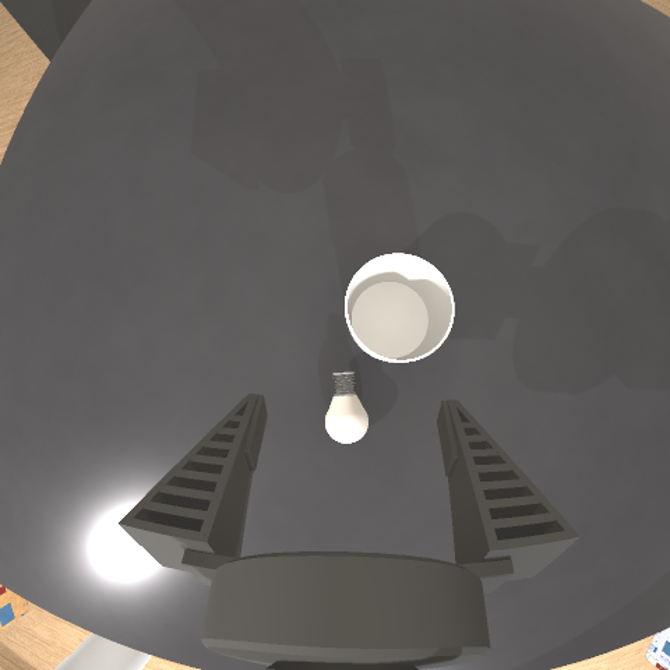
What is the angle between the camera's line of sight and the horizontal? around 84°
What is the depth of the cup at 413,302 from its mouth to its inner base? around 0.05 metres
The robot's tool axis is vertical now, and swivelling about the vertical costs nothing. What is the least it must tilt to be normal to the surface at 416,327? around 0°
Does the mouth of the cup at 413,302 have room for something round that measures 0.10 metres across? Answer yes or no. no
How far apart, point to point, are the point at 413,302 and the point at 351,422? around 0.09 metres
